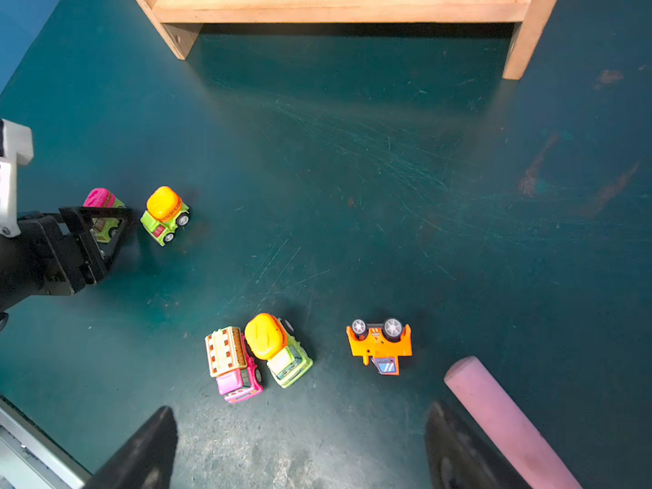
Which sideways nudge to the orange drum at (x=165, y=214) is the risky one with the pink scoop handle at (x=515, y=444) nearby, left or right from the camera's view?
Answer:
right
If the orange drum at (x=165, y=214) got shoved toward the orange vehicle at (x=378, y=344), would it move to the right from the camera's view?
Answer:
yes
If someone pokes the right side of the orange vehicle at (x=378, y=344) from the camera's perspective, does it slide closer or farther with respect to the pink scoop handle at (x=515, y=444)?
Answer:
farther
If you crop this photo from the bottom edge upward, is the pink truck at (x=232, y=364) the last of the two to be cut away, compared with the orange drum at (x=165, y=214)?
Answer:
no
